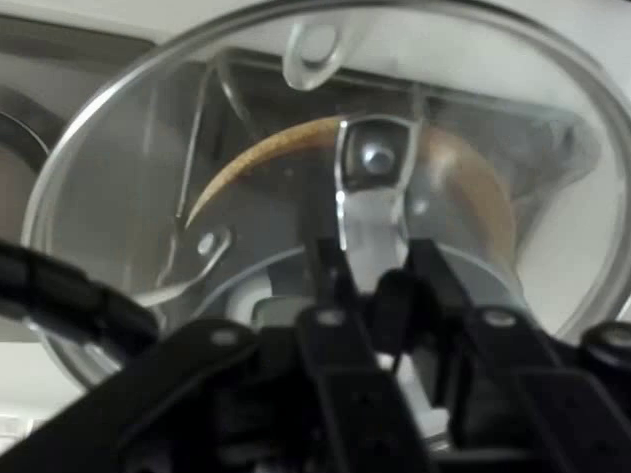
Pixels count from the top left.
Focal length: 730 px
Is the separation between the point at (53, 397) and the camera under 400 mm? no
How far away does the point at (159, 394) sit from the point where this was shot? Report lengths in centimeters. The camera is 10.2 cm from the point at (159, 394).
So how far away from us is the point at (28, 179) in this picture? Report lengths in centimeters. Close to 39.6 cm.
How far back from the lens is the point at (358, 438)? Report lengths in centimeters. 9.0 cm or so.
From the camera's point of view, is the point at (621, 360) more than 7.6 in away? no
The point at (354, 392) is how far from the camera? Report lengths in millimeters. The point at (354, 392) sits about 100 mm away.
